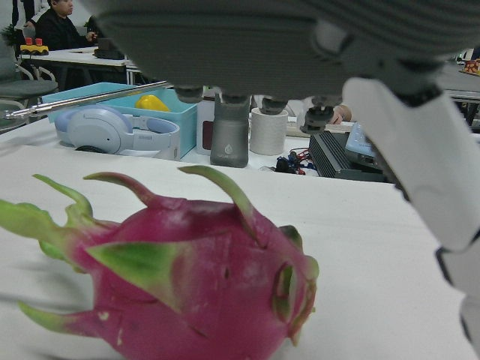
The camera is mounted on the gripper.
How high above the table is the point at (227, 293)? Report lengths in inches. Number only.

2.9

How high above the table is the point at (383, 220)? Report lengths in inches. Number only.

0.0

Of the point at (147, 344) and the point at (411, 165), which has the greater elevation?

point at (411, 165)

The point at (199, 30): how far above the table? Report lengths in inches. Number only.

7.6

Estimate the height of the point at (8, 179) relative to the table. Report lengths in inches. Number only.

0.0

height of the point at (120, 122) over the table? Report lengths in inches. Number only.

1.7

